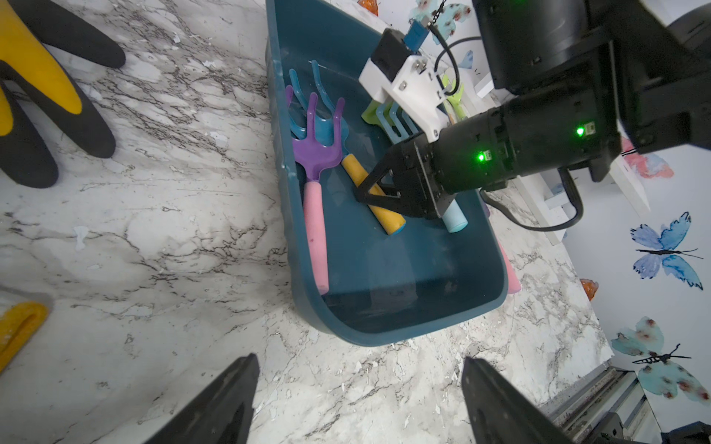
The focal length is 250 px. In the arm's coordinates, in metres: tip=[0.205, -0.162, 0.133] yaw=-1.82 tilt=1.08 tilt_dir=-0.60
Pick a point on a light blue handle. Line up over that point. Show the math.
Light blue handle: at (454, 219)
Where the gripper would land: (271, 370)
Error right in the picture ≈ 0.186 m
Error up in the picture ≈ 0.155 m
Picture right, in the arm's axes = (cos(yaw), sin(yaw)) = (cos(-1.82), sin(-1.82)) = (-0.247, -0.969)
Picture up, in the arm's axes = (-sin(yaw), cos(yaw)) = (0.969, -0.247)
Move = error right * picture right + error up * picture up = 0.186 * (-0.247, -0.969) + 0.155 * (0.969, -0.247) = (0.104, -0.219) m
Target = tip + move = (0.205, -0.162) + (0.104, -0.219) = (0.309, -0.381) m
Distance to move = sqrt(0.104^2 + (-0.219)^2) = 0.242 m
Already lined up (within 0.02 m)? 0.242 >= 0.02, so no
